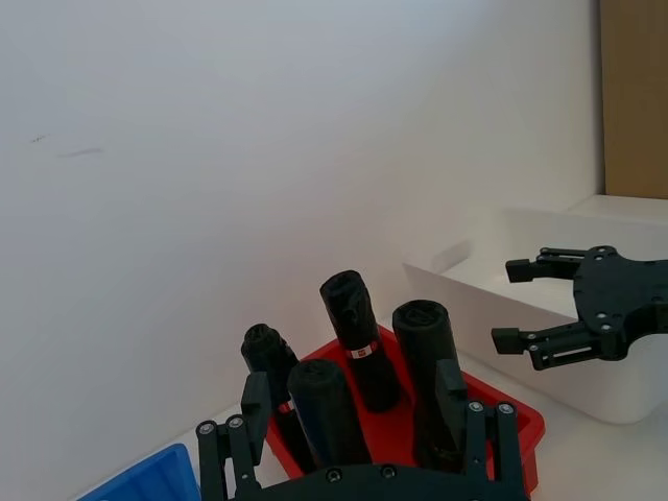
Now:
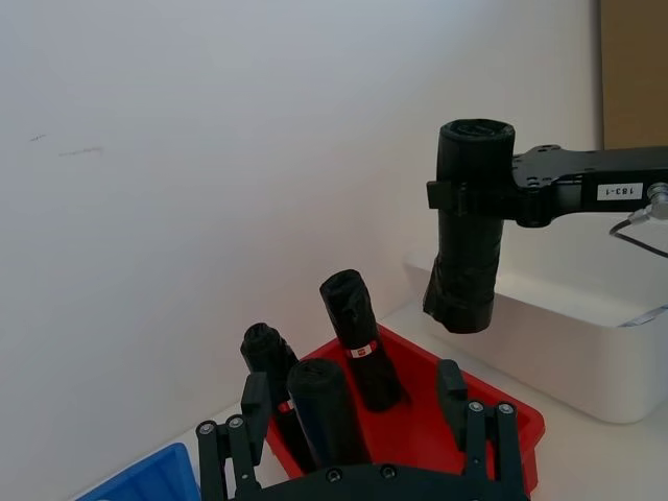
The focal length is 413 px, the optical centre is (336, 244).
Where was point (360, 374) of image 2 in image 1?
[360, 374]
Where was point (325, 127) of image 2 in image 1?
[325, 128]
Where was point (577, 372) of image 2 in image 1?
[577, 372]
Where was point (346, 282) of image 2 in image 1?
[346, 283]
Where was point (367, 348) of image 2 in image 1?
[368, 348]
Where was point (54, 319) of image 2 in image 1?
[56, 320]
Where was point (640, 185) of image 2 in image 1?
moved
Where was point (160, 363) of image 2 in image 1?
[161, 364]
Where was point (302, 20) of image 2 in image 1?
[302, 21]
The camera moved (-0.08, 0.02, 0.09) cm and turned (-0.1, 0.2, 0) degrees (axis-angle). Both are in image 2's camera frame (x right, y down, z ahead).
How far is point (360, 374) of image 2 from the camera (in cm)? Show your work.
In image 1: (360, 374)
Lens distortion: small
Corrected for the turn = (360, 374) rotated by (0.1, -0.2, 0) degrees = (359, 373)
Disparity in x = 359 - 360 = -1 px, too small to triangulate
Depth: about 42.8 cm
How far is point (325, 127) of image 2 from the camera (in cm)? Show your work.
In image 1: (325, 128)
Lens distortion: small
Corrected for the turn = (325, 128) rotated by (0.1, -0.2, 0) degrees = (324, 127)
Disparity in x = 324 - 325 = -1 px, too small to triangulate
Depth: about 53.1 cm
